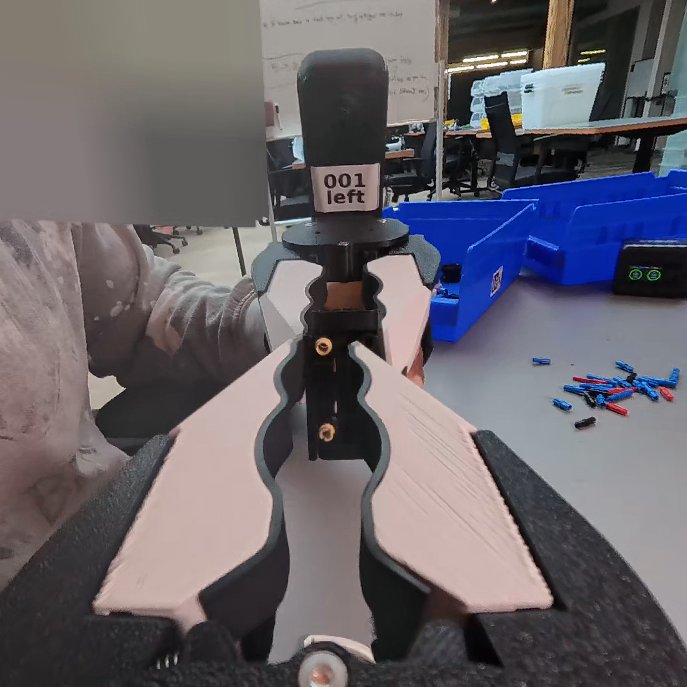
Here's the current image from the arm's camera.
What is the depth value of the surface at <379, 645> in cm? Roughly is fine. 20 cm
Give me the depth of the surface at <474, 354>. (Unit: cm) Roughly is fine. 46 cm
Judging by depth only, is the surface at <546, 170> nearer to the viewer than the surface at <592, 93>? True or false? true
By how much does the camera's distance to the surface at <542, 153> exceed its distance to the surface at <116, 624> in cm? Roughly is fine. 338 cm
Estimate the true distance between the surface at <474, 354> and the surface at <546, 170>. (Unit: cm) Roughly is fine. 357 cm
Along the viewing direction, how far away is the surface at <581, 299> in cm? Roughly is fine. 58 cm
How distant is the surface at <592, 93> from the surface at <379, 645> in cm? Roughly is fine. 498 cm
